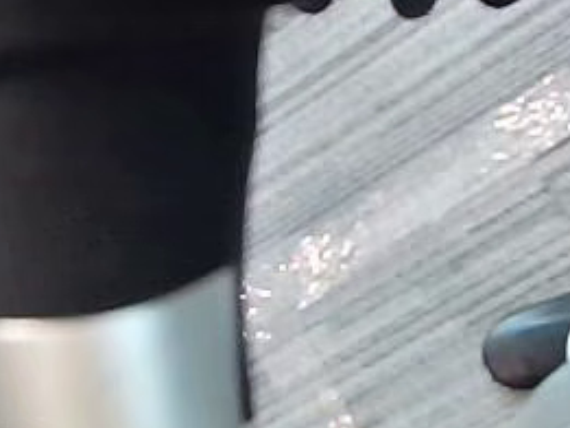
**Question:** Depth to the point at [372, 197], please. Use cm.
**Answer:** From where the picture was taken, the point at [372, 197] is about 61.8 centimeters away.

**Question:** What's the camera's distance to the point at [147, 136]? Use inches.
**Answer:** In camera coordinates, the point at [147, 136] has a depth of 2.5 inches.

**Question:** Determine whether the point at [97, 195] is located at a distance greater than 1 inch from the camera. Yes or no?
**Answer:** Yes

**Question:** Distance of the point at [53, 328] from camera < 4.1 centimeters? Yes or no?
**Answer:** No

